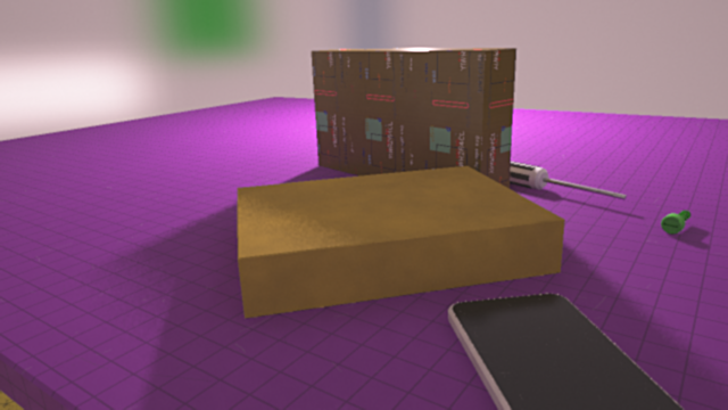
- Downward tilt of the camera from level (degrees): 18
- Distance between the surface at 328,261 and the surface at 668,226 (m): 0.280
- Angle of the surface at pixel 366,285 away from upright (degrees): 0
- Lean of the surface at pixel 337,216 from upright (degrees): 90
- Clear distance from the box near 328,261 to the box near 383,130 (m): 0.005
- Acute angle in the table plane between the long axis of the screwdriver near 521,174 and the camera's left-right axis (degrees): 53
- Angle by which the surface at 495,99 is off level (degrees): 90
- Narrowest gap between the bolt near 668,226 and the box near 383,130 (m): 0.142
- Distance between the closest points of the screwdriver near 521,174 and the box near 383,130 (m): 0.027
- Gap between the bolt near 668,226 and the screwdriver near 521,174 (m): 0.046
